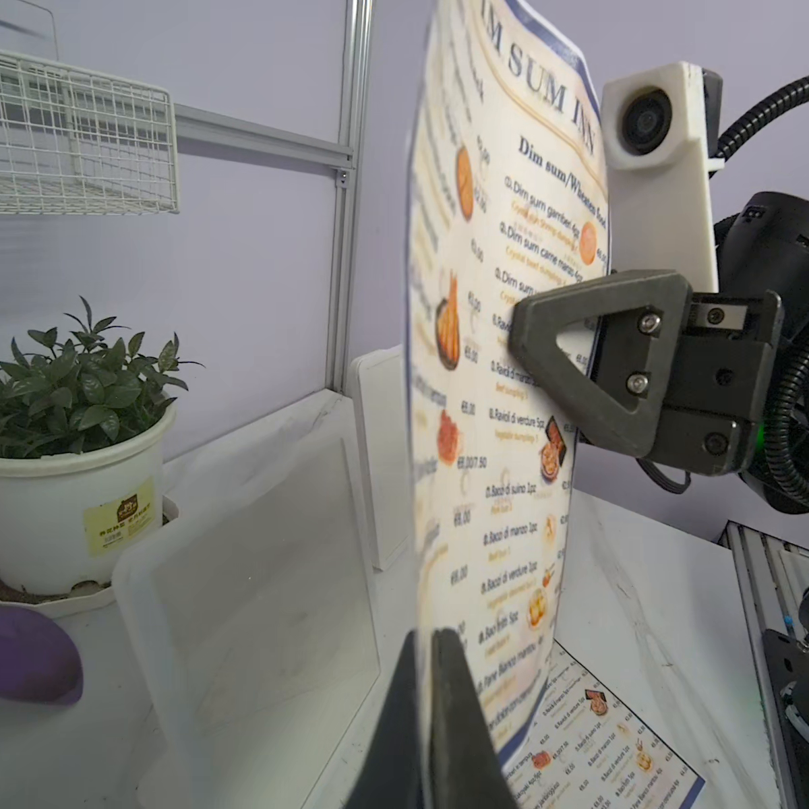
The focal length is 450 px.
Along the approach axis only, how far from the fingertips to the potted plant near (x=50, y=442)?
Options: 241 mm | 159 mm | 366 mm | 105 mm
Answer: 241 mm
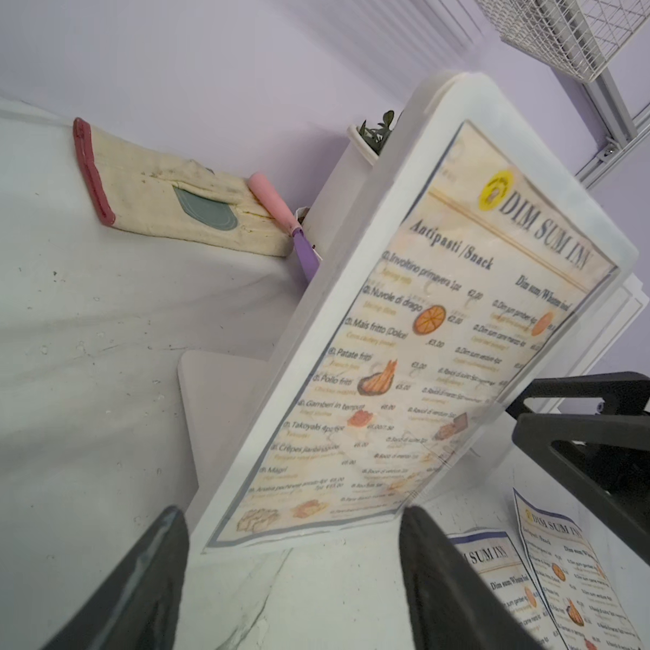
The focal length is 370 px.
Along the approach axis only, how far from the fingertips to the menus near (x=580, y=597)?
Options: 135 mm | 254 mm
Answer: 135 mm
